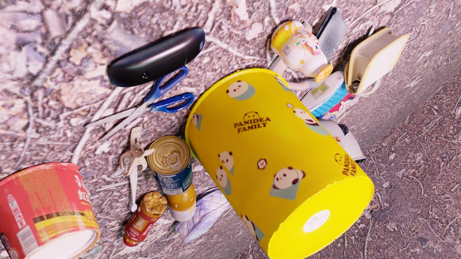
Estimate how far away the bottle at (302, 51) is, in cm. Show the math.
Opposite edges: (280, 25), (326, 77)
Real size: about 11.3 cm
Size in pixels = sqrt((326 - 280)^2 + (77 - 25)^2) = 69 px
Focal length: about 330 px
Distance from the camera = focal length * real size / size in pixels = 330 * 11.3 / 69 = 54.0 cm
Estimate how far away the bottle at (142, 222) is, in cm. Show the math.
Opposite edges: (160, 193), (127, 245)
Real size: about 14.5 cm
Size in pixels = sqrt((160 - 127)^2 + (245 - 193)^2) = 62 px
Distance from the camera = focal length * real size / size in pixels = 330 * 14.5 / 62 = 77.2 cm
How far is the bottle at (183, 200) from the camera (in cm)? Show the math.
Opposite edges: (190, 184), (190, 218)
Real size: about 8.3 cm
Size in pixels = 218 - 184 = 34 px
Distance from the camera = focal length * real size / size in pixels = 330 * 8.3 / 34 = 80.6 cm
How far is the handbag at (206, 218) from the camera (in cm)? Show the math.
Opposite edges: (222, 192), (182, 238)
Real size: about 18.4 cm
Size in pixels = sqrt((222 - 182)^2 + (238 - 192)^2) = 61 px
Distance from the camera = focal length * real size / size in pixels = 330 * 18.4 / 61 = 99.5 cm
